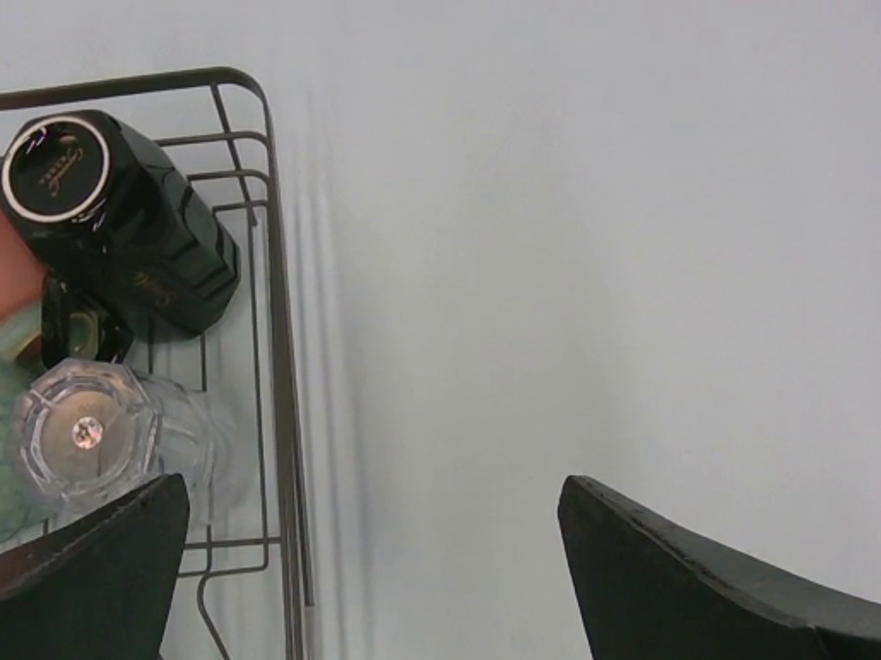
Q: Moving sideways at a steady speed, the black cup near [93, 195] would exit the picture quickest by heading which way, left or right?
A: Left.
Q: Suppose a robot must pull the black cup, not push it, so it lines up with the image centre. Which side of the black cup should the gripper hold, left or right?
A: Right.
